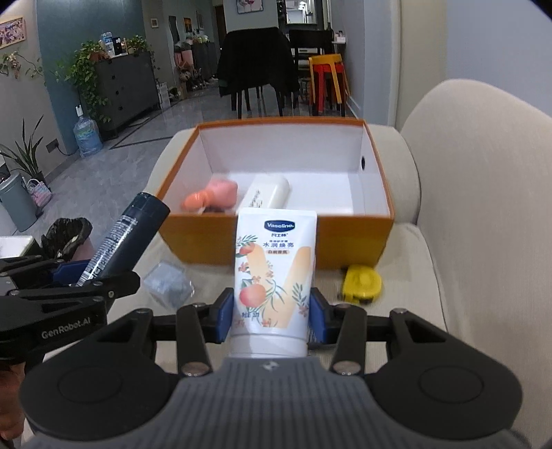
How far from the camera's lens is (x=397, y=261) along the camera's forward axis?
0.354 meters

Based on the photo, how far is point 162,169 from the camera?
0.535 m

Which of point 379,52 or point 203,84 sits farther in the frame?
point 203,84

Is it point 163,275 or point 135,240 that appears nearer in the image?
point 135,240

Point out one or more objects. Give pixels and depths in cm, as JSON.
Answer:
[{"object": "yellow tape measure", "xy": [362, 283], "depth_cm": 30.0}, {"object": "white Vaseline tube", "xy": [274, 273], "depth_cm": 12.5}, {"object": "white bottle", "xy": [267, 193], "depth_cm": 41.5}, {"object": "box", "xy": [276, 138], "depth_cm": 42.0}, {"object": "can", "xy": [121, 238], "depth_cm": 17.4}, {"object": "beige sofa", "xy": [449, 242], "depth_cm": 32.2}]

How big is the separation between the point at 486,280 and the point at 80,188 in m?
2.235

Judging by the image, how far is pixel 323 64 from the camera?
1.796 meters

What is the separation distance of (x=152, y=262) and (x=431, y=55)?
2.032 metres

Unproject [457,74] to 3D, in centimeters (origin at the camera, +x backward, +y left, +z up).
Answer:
(-54.9, -59.3, 51.1)

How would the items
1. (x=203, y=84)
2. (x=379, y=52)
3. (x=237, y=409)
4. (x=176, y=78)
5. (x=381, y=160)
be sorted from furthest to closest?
(x=203, y=84)
(x=176, y=78)
(x=379, y=52)
(x=381, y=160)
(x=237, y=409)

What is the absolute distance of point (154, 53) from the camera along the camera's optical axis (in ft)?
9.767

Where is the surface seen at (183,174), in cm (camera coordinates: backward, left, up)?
(-37.7, 13.8, 9.2)

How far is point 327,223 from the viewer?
0.267 metres

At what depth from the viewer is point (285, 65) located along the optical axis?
1744 millimetres

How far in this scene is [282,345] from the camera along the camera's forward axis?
0.362 feet

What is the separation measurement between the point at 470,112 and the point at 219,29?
680.9 centimetres

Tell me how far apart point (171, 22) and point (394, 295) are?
540.7 centimetres

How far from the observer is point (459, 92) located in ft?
1.127
